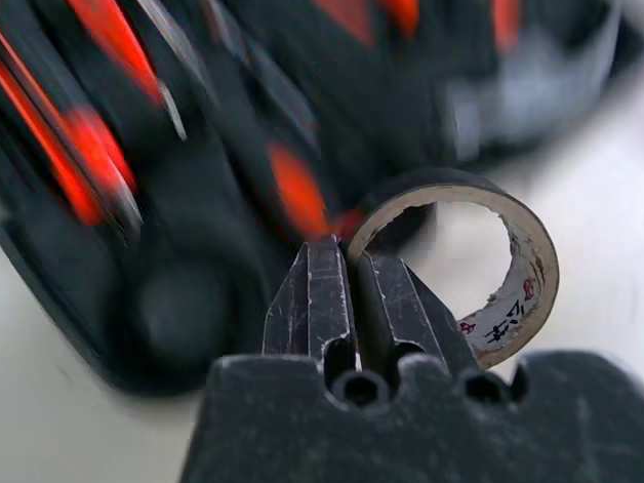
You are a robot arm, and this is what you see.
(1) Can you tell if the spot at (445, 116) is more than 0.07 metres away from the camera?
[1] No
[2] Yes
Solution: 2
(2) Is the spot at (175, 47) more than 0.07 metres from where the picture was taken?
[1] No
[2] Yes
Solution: 2
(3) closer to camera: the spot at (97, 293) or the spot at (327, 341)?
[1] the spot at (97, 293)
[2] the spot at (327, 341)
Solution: 2
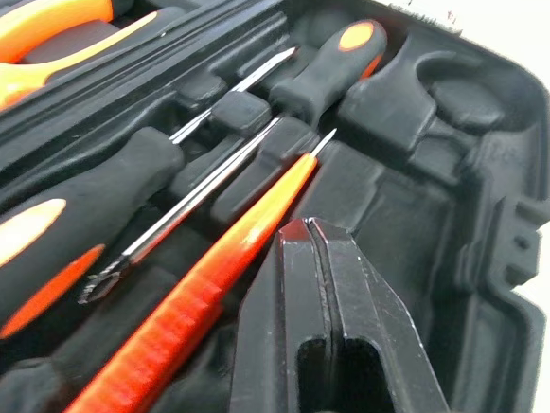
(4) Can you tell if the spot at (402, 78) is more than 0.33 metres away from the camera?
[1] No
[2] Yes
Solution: 1
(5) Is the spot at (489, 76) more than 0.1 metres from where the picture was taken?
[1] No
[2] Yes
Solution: 2
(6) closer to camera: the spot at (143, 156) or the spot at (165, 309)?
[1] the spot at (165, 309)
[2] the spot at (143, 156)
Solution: 1
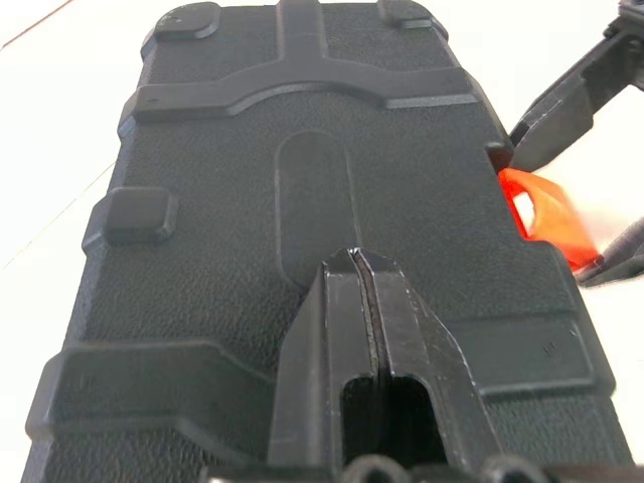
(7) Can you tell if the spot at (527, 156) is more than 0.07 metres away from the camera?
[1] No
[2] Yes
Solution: 2
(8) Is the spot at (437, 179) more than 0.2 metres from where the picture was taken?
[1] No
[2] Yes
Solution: 1
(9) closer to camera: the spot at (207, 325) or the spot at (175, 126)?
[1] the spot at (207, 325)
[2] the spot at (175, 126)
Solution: 1
